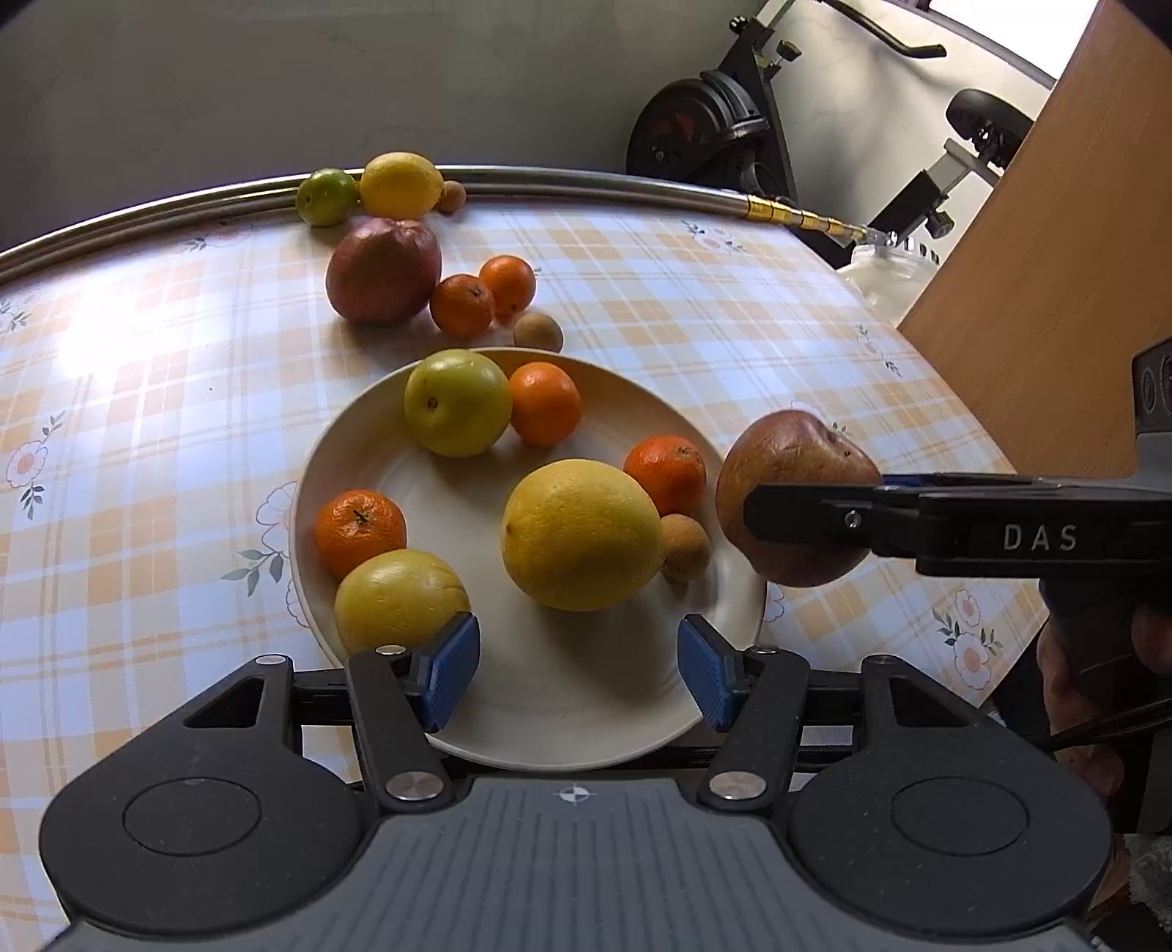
Operator: Rotate the picture so its right edge becomes the top. Is the small brown fruit seen at (689, 550) now below or above the green apple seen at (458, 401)?
Robot: Above
Operator: Would a left-to-right scan of this photo reach the green apple before the small brown fruit seen at (689, 550)?
Robot: Yes
Operator: Suppose the image is a map with north at the bottom. Is the green apple north of the small brown fruit seen at (689, 550)?
Robot: No
